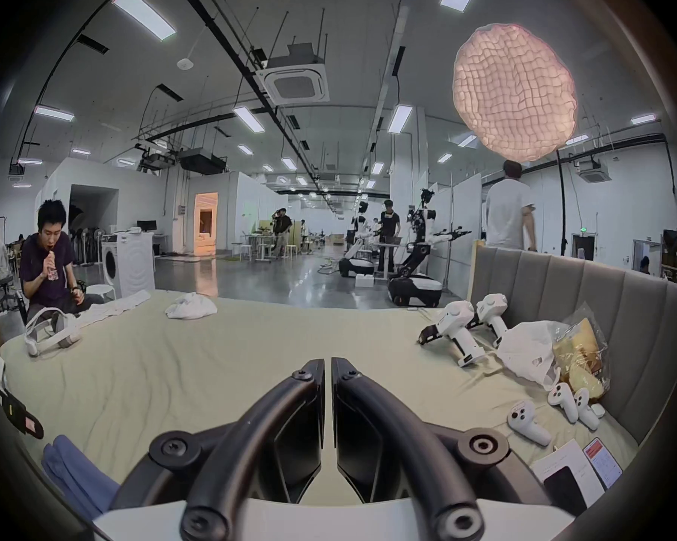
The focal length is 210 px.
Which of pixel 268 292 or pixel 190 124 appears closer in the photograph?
pixel 268 292

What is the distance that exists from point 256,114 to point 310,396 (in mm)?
6155

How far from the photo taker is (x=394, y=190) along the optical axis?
5.708m

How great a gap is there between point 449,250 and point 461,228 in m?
0.942

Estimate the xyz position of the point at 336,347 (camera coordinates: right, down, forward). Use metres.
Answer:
(-0.007, 0.248, 0.660)

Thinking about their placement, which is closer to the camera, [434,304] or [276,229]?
[434,304]

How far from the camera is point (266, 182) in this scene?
7.237 meters

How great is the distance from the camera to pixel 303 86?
8.299 ft

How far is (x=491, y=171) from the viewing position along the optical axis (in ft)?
20.452

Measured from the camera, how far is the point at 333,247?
6.914m

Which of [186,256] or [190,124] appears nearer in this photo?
[190,124]

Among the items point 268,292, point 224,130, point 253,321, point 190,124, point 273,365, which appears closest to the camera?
point 273,365

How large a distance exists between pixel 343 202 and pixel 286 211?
6.445 feet

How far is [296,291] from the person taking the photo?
3174 millimetres

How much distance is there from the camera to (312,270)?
4770 millimetres

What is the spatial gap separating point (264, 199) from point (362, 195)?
136.13 inches

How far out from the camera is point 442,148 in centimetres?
587.8

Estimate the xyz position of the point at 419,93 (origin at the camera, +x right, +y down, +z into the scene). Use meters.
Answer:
(2.159, -4.581, 4.036)

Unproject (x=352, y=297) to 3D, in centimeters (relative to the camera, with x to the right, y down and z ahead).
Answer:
(20.2, 37.6, 295.0)

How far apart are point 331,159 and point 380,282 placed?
5.595 m

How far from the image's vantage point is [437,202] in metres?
3.733

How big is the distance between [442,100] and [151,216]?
31.377ft

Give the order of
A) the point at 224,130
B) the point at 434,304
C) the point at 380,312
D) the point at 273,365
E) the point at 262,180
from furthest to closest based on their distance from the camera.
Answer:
the point at 262,180
the point at 224,130
the point at 434,304
the point at 380,312
the point at 273,365
